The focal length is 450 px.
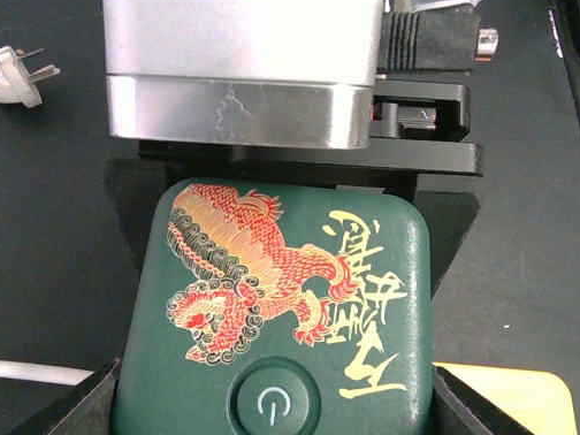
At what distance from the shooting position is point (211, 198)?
0.301 feet

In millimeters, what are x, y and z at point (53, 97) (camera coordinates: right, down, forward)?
(-147, -75, 276)

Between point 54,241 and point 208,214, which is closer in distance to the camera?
point 208,214

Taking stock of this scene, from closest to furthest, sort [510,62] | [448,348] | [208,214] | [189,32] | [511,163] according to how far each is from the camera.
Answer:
[189,32] → [208,214] → [448,348] → [511,163] → [510,62]

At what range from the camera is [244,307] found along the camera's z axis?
0.08 meters

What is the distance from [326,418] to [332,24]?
64 millimetres

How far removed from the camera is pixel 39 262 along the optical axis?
0.23 meters

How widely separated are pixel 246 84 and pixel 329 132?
0.01 meters

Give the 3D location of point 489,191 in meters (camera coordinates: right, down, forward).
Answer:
(0.116, -0.015, 0.267)

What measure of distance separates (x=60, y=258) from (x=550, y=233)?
271mm

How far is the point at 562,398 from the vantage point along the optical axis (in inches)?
7.43

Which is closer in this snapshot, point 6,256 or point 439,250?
point 439,250

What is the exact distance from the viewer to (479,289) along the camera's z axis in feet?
0.79

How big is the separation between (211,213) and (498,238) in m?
0.21

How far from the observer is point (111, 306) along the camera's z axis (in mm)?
225

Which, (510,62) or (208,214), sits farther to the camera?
(510,62)

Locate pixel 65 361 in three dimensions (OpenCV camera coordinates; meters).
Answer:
(-0.110, 0.071, 0.212)

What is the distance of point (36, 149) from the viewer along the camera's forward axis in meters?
0.26

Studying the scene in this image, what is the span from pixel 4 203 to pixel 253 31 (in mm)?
235

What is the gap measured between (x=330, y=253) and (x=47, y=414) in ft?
0.18

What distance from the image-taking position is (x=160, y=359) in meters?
0.08

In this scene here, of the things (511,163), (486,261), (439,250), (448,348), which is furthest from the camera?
(511,163)

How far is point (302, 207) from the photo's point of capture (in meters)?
0.09
